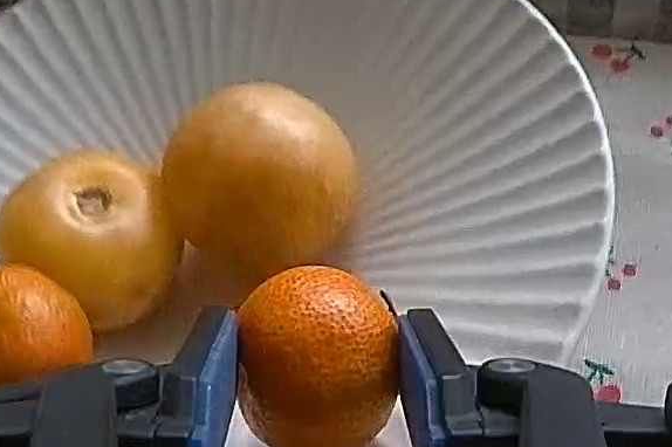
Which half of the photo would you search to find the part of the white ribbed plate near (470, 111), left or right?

right

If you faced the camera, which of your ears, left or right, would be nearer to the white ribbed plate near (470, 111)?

left

